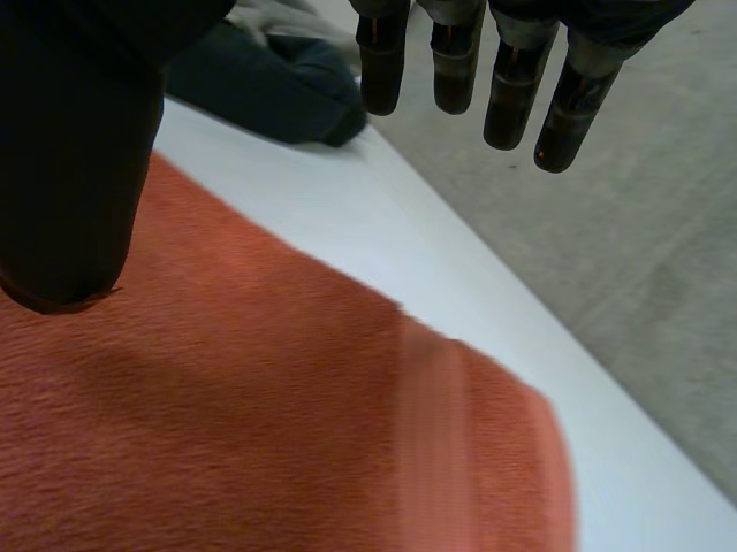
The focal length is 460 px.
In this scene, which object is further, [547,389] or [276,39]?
[276,39]

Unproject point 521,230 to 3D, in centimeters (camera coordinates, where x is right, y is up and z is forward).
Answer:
(20.2, 5.4, 58.5)

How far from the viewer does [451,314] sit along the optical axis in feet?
1.178

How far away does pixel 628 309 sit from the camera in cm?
48.4

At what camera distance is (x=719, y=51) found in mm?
453

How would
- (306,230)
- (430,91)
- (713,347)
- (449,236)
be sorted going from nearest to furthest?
1. (306,230)
2. (713,347)
3. (449,236)
4. (430,91)

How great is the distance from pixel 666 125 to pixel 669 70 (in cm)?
6.2

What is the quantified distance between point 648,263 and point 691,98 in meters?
0.176

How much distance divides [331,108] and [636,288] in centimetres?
36.9

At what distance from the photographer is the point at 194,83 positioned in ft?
1.181

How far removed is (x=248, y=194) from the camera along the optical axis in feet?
1.038

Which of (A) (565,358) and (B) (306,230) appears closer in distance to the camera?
(B) (306,230)

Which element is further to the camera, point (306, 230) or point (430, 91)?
point (430, 91)

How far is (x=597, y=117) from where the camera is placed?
1.748 feet

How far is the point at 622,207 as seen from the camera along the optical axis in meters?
0.501

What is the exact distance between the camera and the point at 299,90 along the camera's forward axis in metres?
0.394

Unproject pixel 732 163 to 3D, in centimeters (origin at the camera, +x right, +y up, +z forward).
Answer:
(35.6, 10.5, 43.4)

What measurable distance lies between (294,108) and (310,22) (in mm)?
223

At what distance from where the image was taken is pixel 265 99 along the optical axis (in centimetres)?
38.7

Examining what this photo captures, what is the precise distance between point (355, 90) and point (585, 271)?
0.328 m

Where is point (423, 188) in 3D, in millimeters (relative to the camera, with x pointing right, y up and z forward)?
(85, 123, 661)

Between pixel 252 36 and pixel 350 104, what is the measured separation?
0.106 m

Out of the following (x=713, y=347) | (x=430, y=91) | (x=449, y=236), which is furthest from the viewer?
(x=430, y=91)
